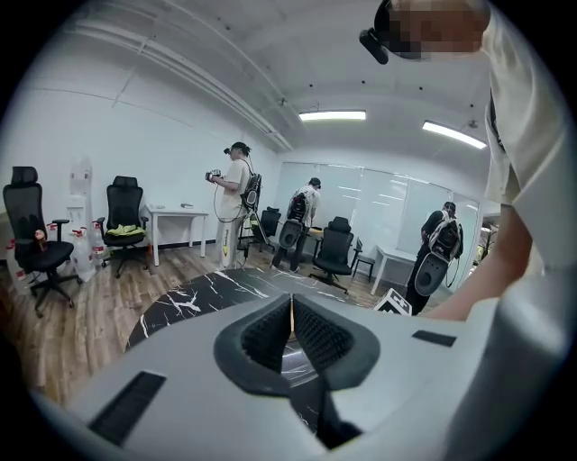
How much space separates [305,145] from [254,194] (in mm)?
2728

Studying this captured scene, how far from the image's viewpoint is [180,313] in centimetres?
29.0

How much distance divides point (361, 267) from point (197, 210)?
3.37 m

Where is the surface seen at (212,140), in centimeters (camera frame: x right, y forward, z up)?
(-140.9, 206.6, 161.4)

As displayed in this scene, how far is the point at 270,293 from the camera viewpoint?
1.649 ft

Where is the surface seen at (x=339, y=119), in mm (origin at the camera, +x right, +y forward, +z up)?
(1258, 2742, 2717)

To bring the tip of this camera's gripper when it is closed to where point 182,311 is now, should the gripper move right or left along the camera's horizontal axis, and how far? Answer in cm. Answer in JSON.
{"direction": "left", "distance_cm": 31.6}

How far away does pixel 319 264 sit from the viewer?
5.677 ft

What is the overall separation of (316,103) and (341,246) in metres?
3.05

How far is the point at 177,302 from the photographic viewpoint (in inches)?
12.71

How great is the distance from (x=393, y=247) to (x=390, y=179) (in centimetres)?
145.2

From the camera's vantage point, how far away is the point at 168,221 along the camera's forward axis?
1.80m

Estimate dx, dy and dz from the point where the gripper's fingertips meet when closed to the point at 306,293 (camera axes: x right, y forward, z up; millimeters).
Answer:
(67, 445, -229)

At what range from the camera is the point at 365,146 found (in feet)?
8.60

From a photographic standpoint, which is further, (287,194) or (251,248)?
(287,194)

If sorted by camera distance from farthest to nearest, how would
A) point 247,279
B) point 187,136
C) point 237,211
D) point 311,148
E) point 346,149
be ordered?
point 311,148, point 346,149, point 187,136, point 237,211, point 247,279

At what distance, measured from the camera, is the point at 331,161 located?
3002mm

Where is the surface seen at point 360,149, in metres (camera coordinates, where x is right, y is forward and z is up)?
(1.645, 2.683, 1.811)

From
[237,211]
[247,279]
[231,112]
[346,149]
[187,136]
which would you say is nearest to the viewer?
[247,279]

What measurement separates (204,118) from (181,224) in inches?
75.92

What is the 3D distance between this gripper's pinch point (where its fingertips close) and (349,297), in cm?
59.5

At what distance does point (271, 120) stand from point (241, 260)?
3330 millimetres

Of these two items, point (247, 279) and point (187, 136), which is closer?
point (247, 279)

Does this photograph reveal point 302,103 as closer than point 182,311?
No

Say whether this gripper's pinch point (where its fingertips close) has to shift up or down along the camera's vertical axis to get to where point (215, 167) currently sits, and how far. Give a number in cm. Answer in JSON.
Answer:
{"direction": "up", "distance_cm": 120.4}

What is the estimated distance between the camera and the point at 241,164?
4.237ft

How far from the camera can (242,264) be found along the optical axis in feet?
6.92
